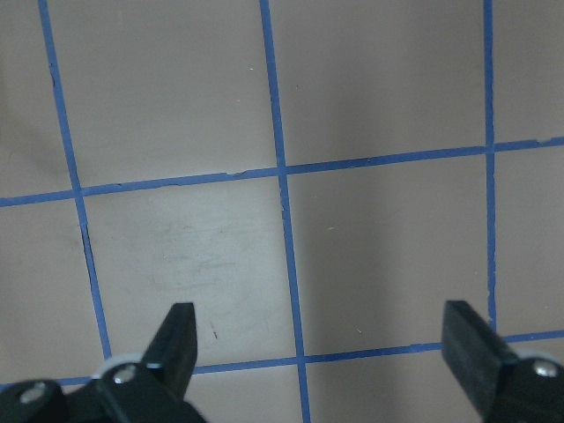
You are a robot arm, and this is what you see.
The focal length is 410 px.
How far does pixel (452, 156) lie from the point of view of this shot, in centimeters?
47.3
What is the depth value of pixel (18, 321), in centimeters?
50.6
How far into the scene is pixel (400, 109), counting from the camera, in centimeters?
46.5
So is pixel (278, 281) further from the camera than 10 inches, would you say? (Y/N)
Y
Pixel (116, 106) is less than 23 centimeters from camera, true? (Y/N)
N
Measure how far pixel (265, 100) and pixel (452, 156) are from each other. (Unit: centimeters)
22.3
